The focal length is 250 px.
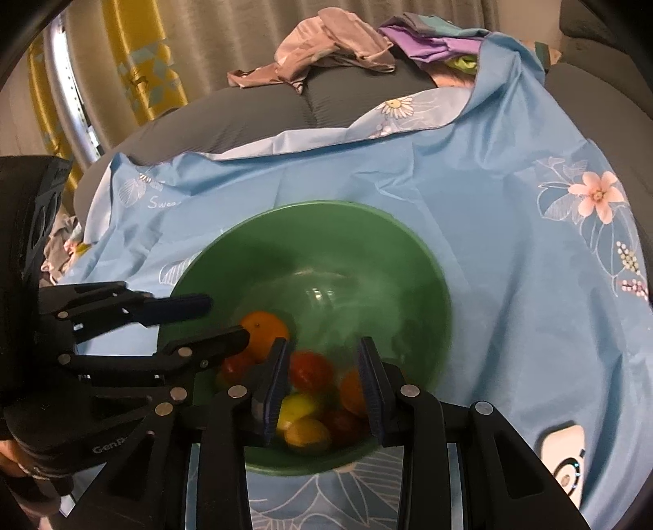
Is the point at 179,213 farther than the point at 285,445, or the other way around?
the point at 179,213

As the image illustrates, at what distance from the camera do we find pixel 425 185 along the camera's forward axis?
34.4 centimetres

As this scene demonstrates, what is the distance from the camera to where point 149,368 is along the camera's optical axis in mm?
81

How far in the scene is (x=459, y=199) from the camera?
12.63 inches

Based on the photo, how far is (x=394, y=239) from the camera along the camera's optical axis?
18.5 cm

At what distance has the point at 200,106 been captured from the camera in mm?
429

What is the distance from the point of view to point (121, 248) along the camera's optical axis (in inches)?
16.10

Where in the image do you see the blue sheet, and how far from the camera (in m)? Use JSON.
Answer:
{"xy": [490, 253], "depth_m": 0.246}

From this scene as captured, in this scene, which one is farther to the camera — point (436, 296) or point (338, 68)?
point (338, 68)

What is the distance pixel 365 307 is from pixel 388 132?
0.358 meters

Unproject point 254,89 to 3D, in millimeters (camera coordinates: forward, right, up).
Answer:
(415, -153, 412)

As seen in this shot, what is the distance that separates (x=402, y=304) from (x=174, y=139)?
566 mm

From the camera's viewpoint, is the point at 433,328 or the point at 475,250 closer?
the point at 433,328

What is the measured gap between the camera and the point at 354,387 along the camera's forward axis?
0.504 ft

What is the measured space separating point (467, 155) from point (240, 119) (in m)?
0.456

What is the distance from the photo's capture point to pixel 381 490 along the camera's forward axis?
0.126 m

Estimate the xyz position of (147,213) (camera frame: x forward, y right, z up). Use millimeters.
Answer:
(468, -417, 155)

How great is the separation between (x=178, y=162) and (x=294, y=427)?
52.1cm
